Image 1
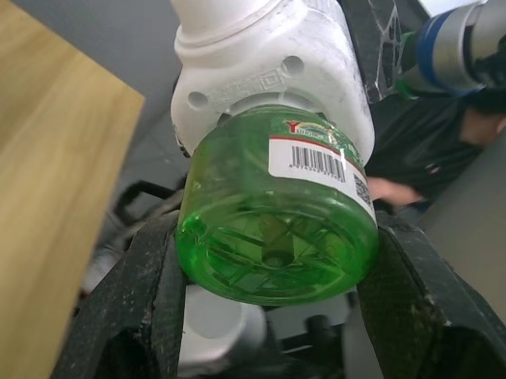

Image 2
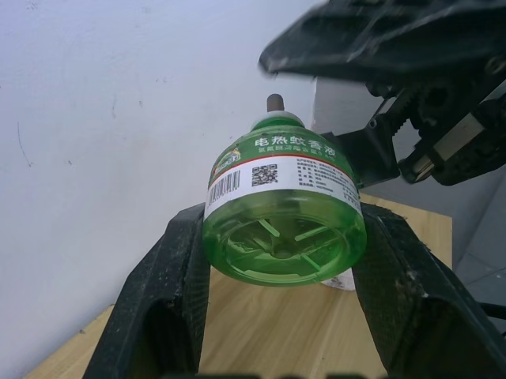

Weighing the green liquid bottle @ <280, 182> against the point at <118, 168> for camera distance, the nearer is the green liquid bottle @ <280, 182>.
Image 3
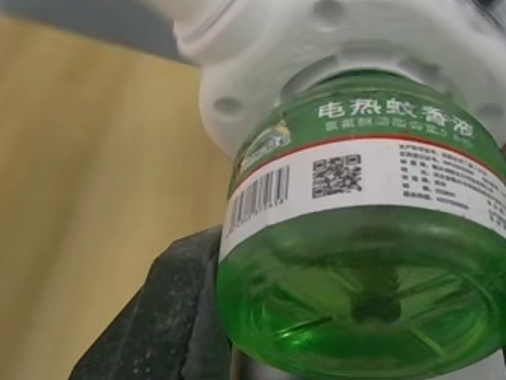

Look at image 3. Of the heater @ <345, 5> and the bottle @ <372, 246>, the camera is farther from the heater.
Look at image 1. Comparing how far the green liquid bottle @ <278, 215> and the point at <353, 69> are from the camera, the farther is the point at <353, 69>.
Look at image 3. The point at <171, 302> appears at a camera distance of 7.1 centimeters.
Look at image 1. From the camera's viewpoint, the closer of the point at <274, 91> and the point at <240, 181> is the point at <240, 181>.
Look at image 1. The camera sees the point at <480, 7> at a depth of 27.8 centimeters.
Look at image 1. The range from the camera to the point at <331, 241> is 7.5 centimeters.
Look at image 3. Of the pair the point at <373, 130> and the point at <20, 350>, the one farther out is the point at <20, 350>.
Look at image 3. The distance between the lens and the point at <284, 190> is 6.9 centimeters.
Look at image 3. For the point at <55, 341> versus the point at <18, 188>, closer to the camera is the point at <55, 341>.
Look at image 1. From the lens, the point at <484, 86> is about 28.4 centimeters away.
